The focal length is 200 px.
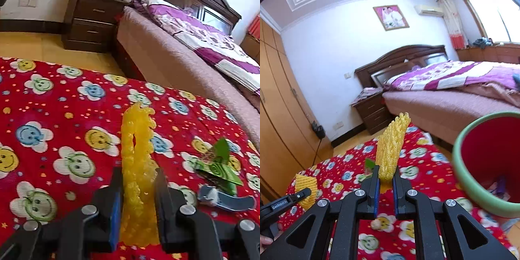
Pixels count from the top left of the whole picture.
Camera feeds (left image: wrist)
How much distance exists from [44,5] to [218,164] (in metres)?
1.84

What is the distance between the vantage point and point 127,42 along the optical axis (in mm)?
1375

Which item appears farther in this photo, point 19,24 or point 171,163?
point 19,24

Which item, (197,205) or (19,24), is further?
(19,24)

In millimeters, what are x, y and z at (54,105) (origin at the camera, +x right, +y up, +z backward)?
(-90, 29, -218)

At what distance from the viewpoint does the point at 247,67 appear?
4.577ft

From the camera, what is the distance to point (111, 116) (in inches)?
9.52

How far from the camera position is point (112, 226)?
0.228ft

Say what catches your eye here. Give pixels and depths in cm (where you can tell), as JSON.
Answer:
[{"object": "dark nightstand", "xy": [93, 21], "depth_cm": 138.3}, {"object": "yellow foam net sleeve", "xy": [137, 154]}, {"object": "red smiley tablecloth", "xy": [1, 142], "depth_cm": 15.8}, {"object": "grey-blue scrap", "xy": [226, 200], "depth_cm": 19.6}, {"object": "green wrapper", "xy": [218, 170], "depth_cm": 23.0}]

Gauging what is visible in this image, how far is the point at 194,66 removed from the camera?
924 millimetres

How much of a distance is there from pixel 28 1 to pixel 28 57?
0.60 meters

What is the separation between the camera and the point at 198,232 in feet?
0.20

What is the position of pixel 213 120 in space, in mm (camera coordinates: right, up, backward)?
(151, 17, -332)

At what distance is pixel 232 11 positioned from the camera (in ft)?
7.00

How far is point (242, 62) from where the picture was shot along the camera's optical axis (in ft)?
4.70

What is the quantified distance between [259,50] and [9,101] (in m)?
3.51

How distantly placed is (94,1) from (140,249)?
62.38 inches

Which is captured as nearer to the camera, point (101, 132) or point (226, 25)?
point (101, 132)
